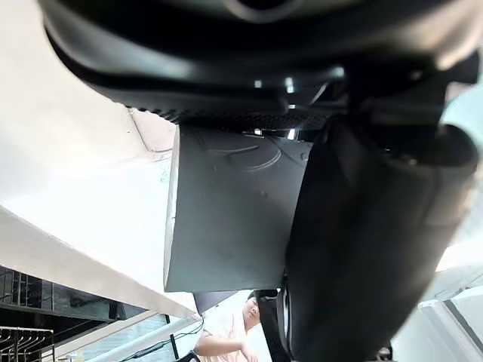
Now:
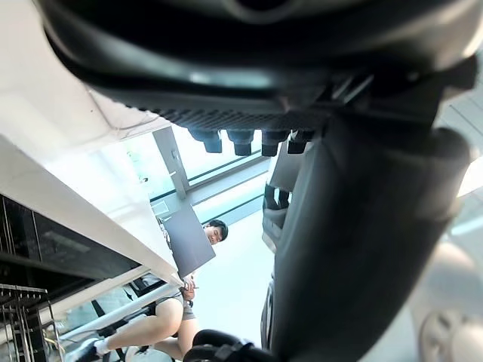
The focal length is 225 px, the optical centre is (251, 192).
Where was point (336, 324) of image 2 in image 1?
on the gripper
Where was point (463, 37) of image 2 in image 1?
on the gripper
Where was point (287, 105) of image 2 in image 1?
on the gripper
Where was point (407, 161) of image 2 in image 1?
on the gripper
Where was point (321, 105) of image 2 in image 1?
on the gripper
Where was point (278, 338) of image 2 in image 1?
on the gripper
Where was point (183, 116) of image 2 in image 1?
on the gripper
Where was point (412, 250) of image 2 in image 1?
on the gripper
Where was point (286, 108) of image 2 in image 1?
on the gripper
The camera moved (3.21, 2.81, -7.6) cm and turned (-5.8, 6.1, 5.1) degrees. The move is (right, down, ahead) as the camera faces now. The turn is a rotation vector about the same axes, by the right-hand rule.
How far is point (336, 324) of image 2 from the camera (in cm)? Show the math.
Match in image 1: it moves with the camera, so can't triangulate
Estimated depth ≈ 7.9 cm
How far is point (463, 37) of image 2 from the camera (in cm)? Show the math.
Match in image 1: it moves with the camera, so can't triangulate
Estimated depth ≈ 3.9 cm
